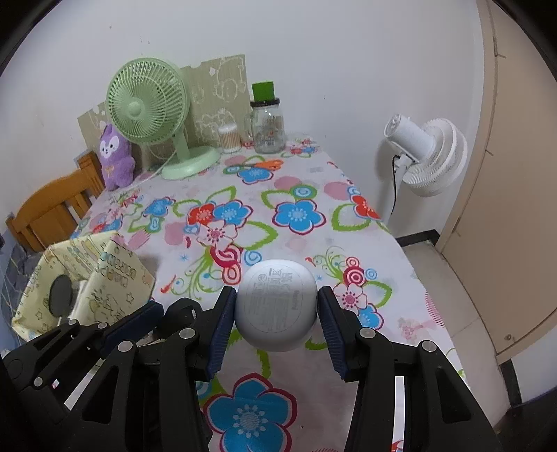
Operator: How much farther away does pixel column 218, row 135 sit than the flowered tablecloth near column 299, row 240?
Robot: 30.0 centimeters
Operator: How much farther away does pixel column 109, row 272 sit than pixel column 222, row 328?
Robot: 8.5 centimeters
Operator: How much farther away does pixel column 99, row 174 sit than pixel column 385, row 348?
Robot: 46.7 centimeters
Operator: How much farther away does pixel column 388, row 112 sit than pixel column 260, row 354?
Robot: 40.0 centimeters
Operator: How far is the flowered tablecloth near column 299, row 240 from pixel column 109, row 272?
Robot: 24.0 centimeters
